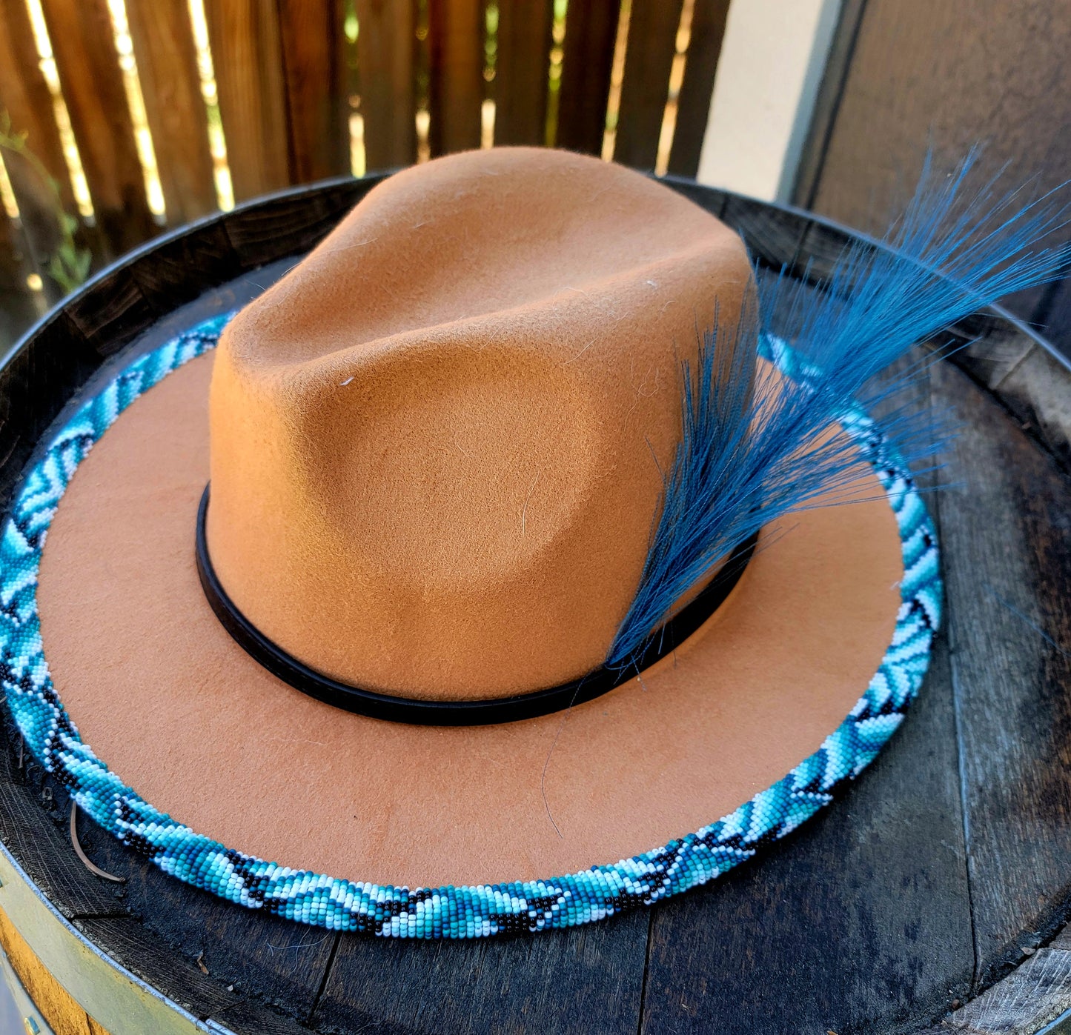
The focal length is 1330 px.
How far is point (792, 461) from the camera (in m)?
0.45
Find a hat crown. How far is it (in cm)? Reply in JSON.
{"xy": [461, 423], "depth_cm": 40.3}
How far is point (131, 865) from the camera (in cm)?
40.1
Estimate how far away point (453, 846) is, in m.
0.41
